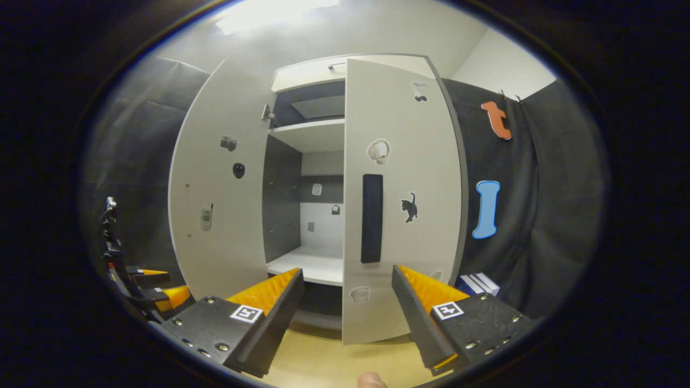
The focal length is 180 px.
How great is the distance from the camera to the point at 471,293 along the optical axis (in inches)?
14.10

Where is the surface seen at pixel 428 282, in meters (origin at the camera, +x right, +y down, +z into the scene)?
(0.065, 0.074, 0.107)

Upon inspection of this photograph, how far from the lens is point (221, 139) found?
9.93 inches

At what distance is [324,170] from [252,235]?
1.335 feet

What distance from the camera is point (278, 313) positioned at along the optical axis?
76 millimetres

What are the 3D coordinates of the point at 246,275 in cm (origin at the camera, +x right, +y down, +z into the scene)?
(-23.4, 20.9, 32.1)

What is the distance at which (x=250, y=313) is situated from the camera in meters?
0.061

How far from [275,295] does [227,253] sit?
0.268m

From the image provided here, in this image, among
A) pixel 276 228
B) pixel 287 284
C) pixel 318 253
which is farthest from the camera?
pixel 318 253

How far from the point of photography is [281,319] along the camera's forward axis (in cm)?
7.6

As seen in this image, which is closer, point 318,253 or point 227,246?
point 227,246

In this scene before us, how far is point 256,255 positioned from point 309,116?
1.985 feet

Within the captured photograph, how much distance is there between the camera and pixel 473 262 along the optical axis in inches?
25.13

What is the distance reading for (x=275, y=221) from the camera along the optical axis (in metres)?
0.494

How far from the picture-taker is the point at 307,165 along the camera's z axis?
0.676 m

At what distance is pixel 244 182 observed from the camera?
0.339m

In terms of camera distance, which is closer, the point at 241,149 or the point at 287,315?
the point at 287,315

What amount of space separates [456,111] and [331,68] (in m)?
0.620

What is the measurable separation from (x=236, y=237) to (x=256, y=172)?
0.597 feet

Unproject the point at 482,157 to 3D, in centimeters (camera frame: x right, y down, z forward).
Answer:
(63.7, -21.3, 59.2)

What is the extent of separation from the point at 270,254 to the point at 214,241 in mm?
246

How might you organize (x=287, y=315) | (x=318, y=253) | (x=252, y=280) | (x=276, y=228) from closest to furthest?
(x=287, y=315) < (x=252, y=280) < (x=276, y=228) < (x=318, y=253)

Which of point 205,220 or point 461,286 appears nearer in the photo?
point 205,220
